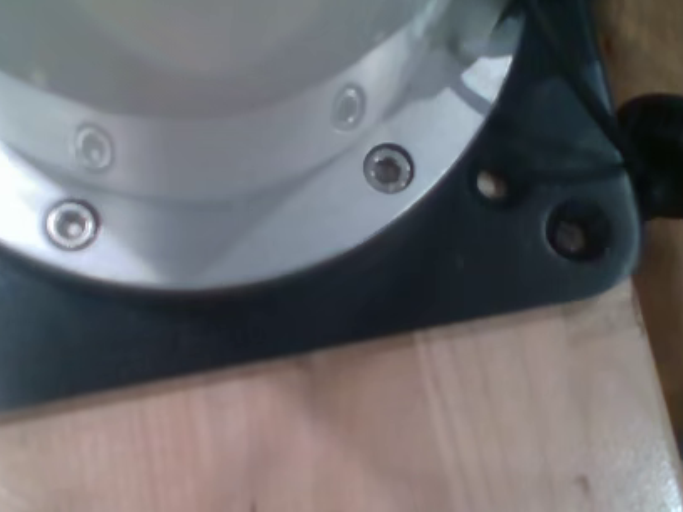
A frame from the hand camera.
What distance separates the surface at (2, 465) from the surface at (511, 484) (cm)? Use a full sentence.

Going straight from the surface at (2, 465) to the surface at (511, 484) covers 9.0 cm.

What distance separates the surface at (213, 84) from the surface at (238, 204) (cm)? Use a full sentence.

Going straight from the surface at (213, 84) to the surface at (238, 204) covers 3.2 cm.

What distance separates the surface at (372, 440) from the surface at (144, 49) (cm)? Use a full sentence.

Going straight from the surface at (372, 440) to the surface at (144, 49) covers 8.5 cm.

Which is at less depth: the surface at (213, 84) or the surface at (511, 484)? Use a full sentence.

Weighing the surface at (213, 84) against the surface at (511, 484) for camera distance, the nearer is the surface at (213, 84).

